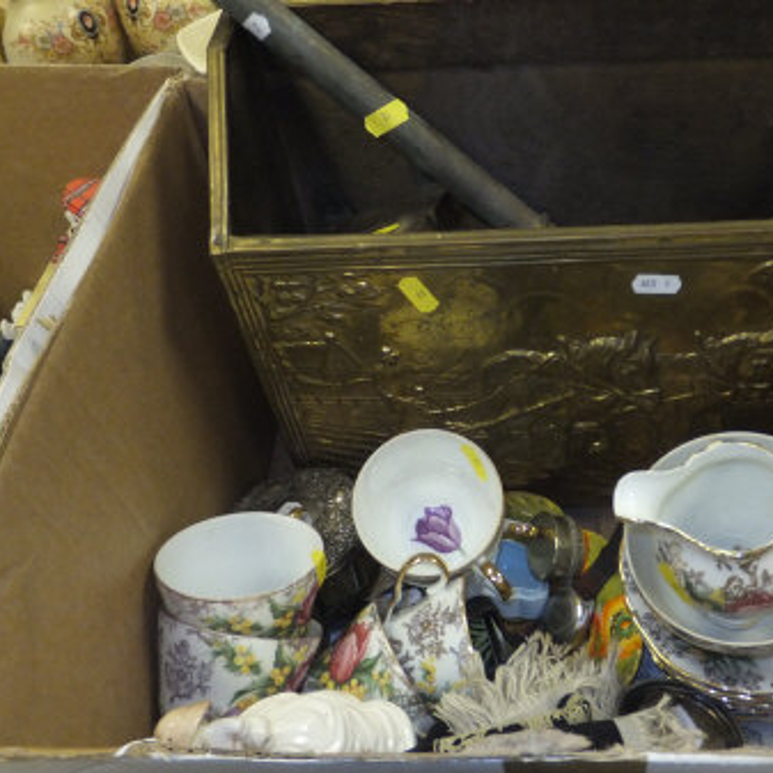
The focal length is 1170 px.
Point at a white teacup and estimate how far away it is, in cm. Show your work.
Position in the image: (241, 574)
Edges: (154, 576), (324, 572)
Apparent span = √((324 - 154)² + (576 - 572)²) = 170 px
Real span ≈ 8.8 cm
Distance from the camera = focal length · real span / apparent span = 1170 · 8.8 / 170 = 60.6 cm
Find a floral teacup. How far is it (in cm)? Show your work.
Position in the image: (432, 505)
Edges: (363, 466), (528, 535)
Apparent span = √((528 - 363)² + (535 - 466)²) = 179 px
Real span ≈ 9.7 cm
Distance from the camera = focal length · real span / apparent span = 1170 · 9.7 / 179 = 63.4 cm
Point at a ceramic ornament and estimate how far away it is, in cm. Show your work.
Position in the image: (292, 728)
Edges: (154, 730), (411, 725)
Apparent span = √((411 - 154)² + (730 - 725)²) = 257 px
Real span ≈ 10.8 cm
Distance from the camera = focal length · real span / apparent span = 1170 · 10.8 / 257 = 49.2 cm
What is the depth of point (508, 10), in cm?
65.3
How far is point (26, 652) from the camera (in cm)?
48.9
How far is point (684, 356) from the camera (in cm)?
61.3
